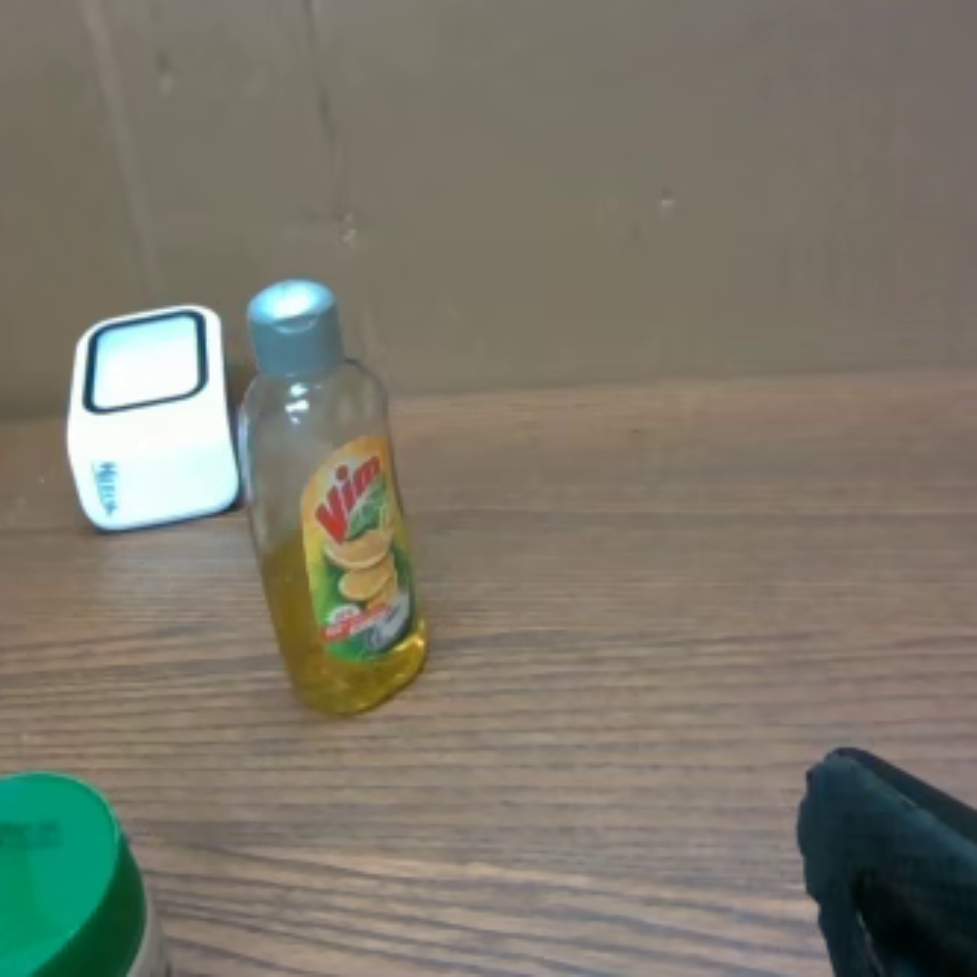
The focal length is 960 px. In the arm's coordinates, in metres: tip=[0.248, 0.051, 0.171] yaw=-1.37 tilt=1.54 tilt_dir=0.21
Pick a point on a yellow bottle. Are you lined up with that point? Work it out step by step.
Yellow bottle: at (313, 416)
Spot straight below the gripper: below the picture
Gap right in the picture ≈ -0.024 m
Gap up in the picture ≈ 0.229 m
Picture right, in the arm's axes = (cos(yaw), sin(yaw)) = (cos(-1.37), sin(-1.37)) = (0.199, -0.980)
Picture up, in the arm's axes = (-sin(yaw), cos(yaw)) = (0.980, 0.199)
Move = gap right × picture right + gap up × picture up = -0.024 × (0.199, -0.980) + 0.229 × (0.980, 0.199) = (0.220, 0.069) m
New position = tip + move = (0.248, 0.051) + (0.220, 0.069) = (0.468, 0.120) m
Length of the move = √(0.220² + 0.069²) = 0.231 m
Lined up (within 0.02 m)? 0.231 ≥ 0.02, so no
